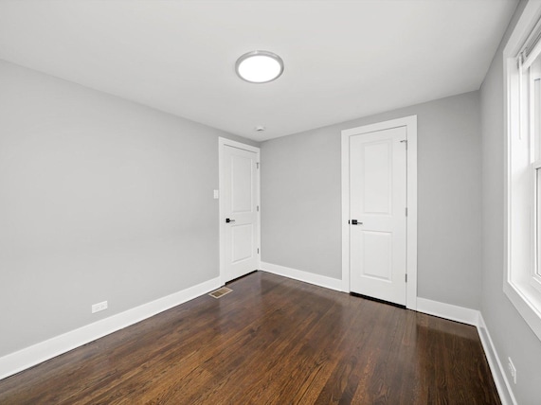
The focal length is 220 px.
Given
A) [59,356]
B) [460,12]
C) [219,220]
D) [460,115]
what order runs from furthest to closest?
[219,220]
[460,115]
[59,356]
[460,12]

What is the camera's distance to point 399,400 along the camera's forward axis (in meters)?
1.47

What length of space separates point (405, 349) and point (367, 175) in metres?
1.91

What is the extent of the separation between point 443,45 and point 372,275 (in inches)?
96.7

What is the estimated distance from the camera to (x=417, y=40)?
1.56m

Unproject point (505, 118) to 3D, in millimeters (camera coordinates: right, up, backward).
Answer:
(1502, 540, -1499)

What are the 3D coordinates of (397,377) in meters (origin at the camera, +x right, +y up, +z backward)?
(0.93, -1.29, -1.67)

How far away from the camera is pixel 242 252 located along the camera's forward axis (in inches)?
147

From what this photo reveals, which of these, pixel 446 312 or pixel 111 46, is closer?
pixel 111 46

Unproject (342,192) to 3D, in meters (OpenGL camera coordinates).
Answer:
(1.00, 0.14, -3.15)

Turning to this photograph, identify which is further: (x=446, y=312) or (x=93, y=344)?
(x=446, y=312)

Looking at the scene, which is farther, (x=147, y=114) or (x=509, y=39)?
(x=147, y=114)

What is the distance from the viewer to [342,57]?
5.63 ft

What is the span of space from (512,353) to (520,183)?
1030mm

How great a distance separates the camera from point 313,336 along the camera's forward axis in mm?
2141

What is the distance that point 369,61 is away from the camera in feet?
5.88

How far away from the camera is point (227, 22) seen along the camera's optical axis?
1332mm

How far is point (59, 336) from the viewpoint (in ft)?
5.88

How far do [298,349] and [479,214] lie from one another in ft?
7.23

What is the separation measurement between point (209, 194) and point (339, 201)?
1.89 metres

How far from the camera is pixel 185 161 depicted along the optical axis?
2.85 meters

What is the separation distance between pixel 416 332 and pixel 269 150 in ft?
10.3

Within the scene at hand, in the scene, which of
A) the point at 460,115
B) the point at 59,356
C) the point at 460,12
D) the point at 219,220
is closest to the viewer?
the point at 460,12
